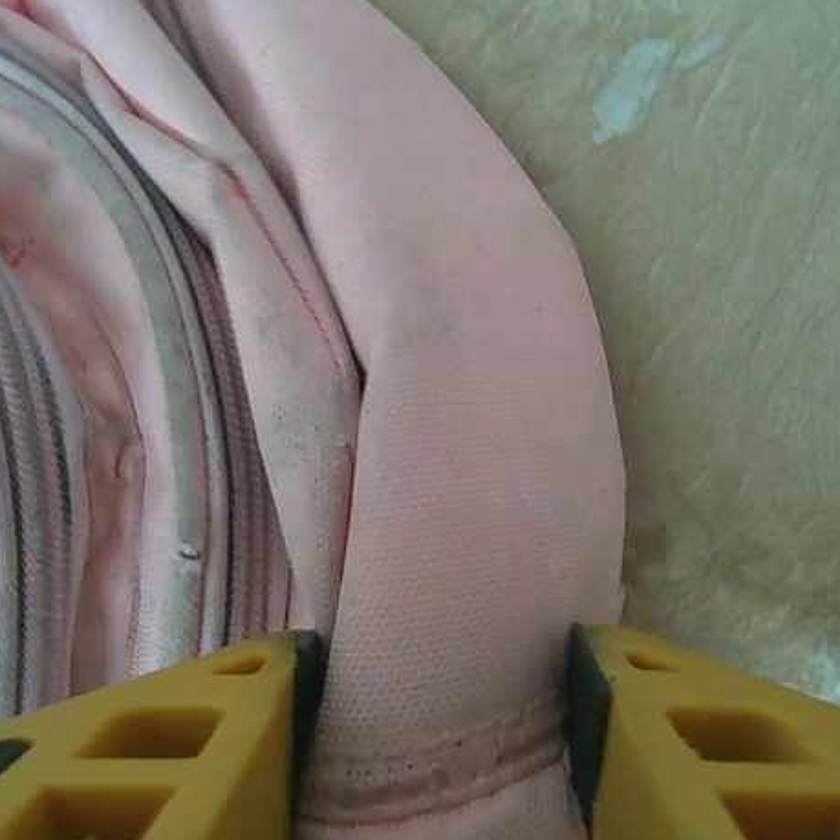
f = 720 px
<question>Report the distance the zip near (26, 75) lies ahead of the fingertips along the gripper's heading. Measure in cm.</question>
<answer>Looks like 6.6 cm.</answer>
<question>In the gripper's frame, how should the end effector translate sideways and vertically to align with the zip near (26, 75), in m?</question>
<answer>The alignment correction needed for the zip near (26, 75) in the end effector's frame is 0.074 m to the left and 0.070 m up.</answer>
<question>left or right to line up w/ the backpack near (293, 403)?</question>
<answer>The answer is left.</answer>
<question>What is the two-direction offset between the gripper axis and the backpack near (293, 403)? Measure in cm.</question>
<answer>The gripper should go 2.0 cm to the left and 3.4 cm up.</answer>
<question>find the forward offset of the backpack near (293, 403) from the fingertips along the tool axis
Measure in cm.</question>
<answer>About 1.2 cm.</answer>
